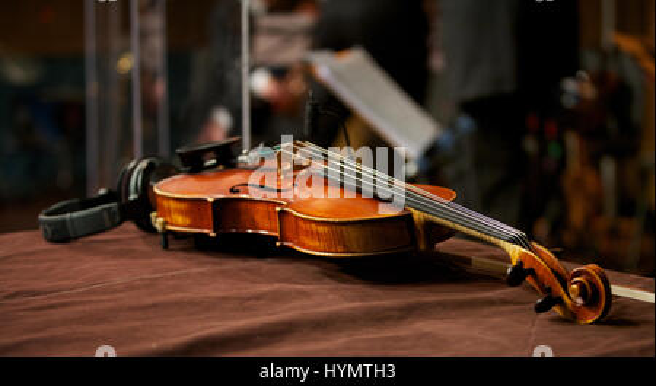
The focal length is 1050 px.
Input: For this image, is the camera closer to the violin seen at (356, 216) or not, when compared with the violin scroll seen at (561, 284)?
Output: No
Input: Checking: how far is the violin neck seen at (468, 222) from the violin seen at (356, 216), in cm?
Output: 13.2 centimeters
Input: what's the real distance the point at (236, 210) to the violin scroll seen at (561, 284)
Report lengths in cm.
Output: 47.8 centimeters
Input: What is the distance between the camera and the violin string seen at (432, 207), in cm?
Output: 114.8 centimeters
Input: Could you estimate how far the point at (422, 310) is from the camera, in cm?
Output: 106.0 centimeters
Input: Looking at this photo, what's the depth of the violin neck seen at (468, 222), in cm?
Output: 111.3 centimeters
